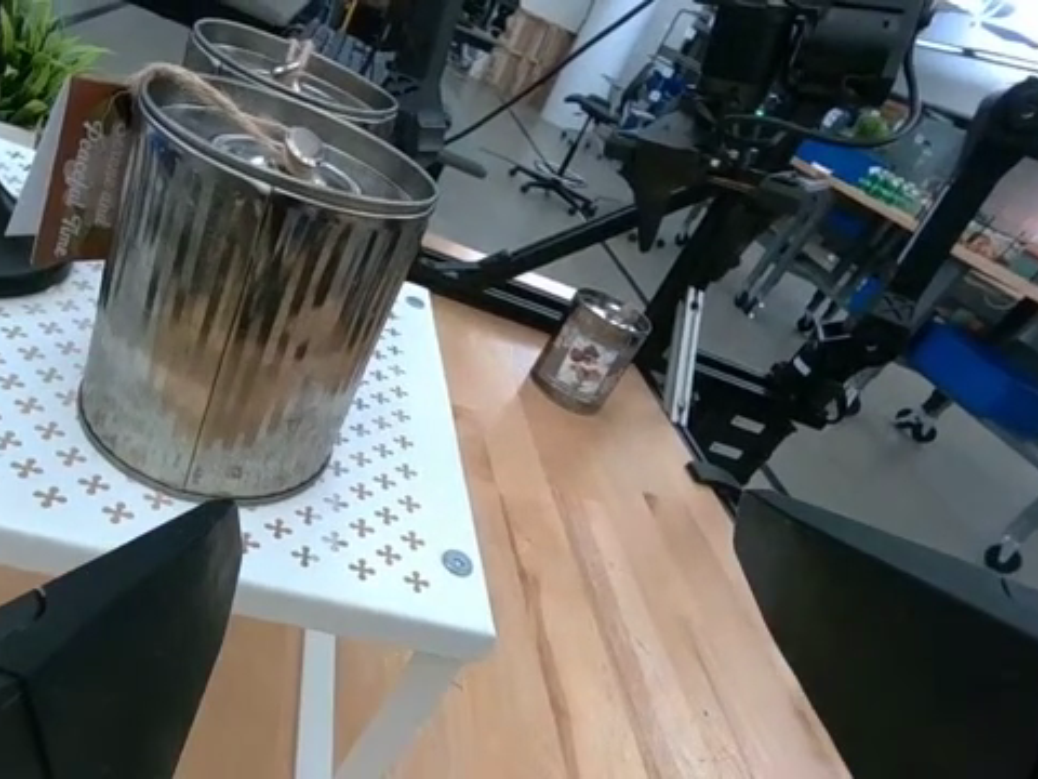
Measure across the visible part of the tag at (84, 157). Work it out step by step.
True size ≈ 5.0 cm
Endpoints: (49, 265), (110, 82)
Apparent size = √((110 - 49)² + (265 - 82)²) = 193 px
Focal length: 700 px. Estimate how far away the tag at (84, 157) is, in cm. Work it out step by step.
Distance from the camera = focal length × true size / apparent size = 700 × 5.0 / 193 = 18.1 cm
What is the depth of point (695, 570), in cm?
51.4
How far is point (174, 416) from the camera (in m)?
0.174
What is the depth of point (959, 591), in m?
0.069
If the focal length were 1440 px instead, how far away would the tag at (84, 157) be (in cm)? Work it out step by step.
Distance from the camera = focal length × true size / apparent size = 1440 × 5.0 / 193 = 37.3 cm
